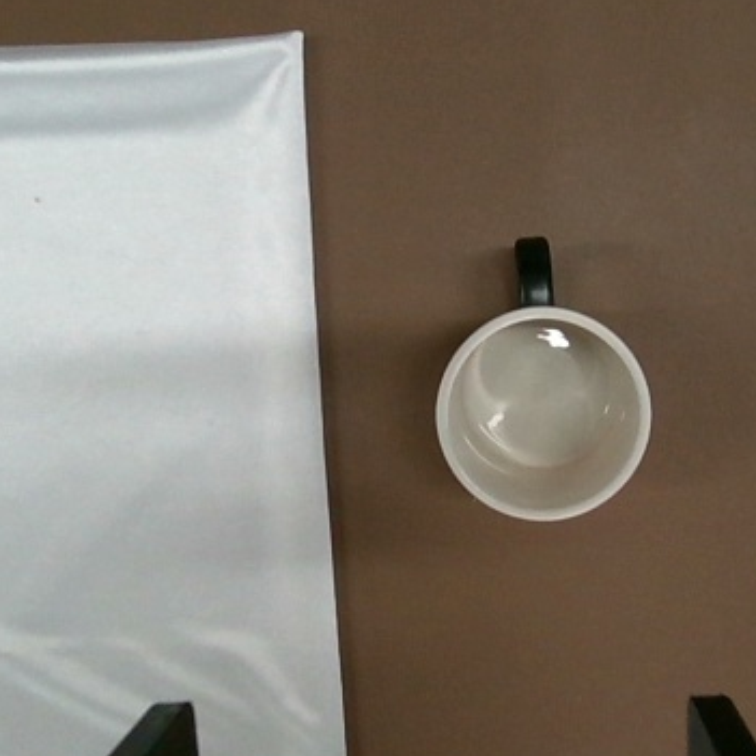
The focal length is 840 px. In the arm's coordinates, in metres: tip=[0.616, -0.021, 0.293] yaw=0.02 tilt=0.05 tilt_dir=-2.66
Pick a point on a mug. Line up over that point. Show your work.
Mug: at (546, 416)
Where the gripper would land: (501, 443)
Offset right in the image ≈ 0.024 m
Offset up in the image ≈ 0.014 m
Image right, in the arm's axes = (cos(yaw), sin(yaw)) = (cos(0.02), sin(0.02)) = (1.000, 0.020)
Image up, in the arm's axes = (-sin(yaw), cos(yaw)) = (-0.020, 1.000)
Move = offset right × image right + offset up × image up = 0.024 × (1.000, 0.020) + 0.014 × (-0.020, 1.000) = (0.024, 0.014) m
Target = tip + move = (0.616, -0.021) + (0.024, 0.014) = (0.640, -0.007) m
Distance to move = √(0.024² + 0.014²) = 0.028 m
Lined up to begin with (within 0.02 m)? 0.028 ≥ 0.02, so no
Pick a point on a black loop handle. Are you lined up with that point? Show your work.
Black loop handle: at (530, 253)
Where the gripper would land: (501, 443)
Offset right in the image ≈ 0.017 m
Offset up in the image ≈ 0.100 m
Image right, in the arm's axes = (cos(yaw), sin(yaw)) = (cos(0.02), sin(0.02)) = (1.000, 0.020)
Image up, in the arm's axes = (-sin(yaw), cos(yaw)) = (-0.020, 1.000)
Move = offset right × image right + offset up × image up = 0.017 × (1.000, 0.020) + 0.100 × (-0.020, 1.000) = (0.015, 0.100) m
Target = tip + move = (0.616, -0.021) + (0.015, 0.100) = (0.631, 0.079) m
Distance to move = √(0.015² + 0.100²) = 0.101 m
Lined up (within 0.02 m)? 0.101 ≥ 0.02, so no
